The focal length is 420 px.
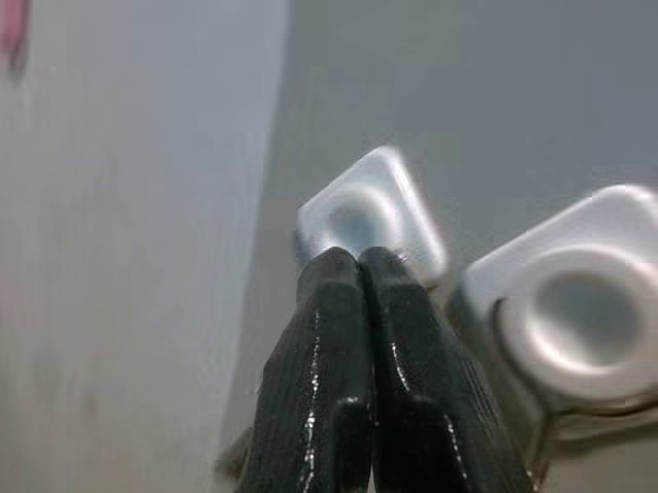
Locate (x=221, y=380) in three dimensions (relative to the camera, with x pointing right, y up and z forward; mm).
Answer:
(-47, -61, 183)

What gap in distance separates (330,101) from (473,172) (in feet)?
0.190

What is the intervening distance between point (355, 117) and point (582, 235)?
0.075 m

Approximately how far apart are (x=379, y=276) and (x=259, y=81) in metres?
0.113

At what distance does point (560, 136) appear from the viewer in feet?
0.306

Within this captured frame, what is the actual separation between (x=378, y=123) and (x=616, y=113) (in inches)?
2.37

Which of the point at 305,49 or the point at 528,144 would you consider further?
the point at 305,49

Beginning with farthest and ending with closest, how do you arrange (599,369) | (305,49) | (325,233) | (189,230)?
(189,230) > (305,49) > (325,233) > (599,369)

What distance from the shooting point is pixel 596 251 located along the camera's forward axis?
8.2 centimetres

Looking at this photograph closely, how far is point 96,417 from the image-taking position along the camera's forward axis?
0.285 metres

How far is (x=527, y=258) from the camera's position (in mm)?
92

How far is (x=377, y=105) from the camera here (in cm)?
12.7

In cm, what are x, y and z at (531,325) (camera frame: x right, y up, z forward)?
(4.3, -1.8, 8.9)

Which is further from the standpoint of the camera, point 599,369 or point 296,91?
point 296,91

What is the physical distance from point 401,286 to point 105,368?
261mm

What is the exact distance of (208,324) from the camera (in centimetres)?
19.1

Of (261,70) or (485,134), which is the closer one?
(485,134)

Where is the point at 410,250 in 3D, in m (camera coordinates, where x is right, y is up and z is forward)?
(0.022, -0.002, 0.113)

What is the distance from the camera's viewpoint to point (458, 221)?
0.356ft

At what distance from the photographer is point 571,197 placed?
91 millimetres

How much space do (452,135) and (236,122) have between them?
0.100m

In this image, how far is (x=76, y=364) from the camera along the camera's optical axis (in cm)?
31.1

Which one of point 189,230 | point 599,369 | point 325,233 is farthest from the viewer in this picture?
point 189,230
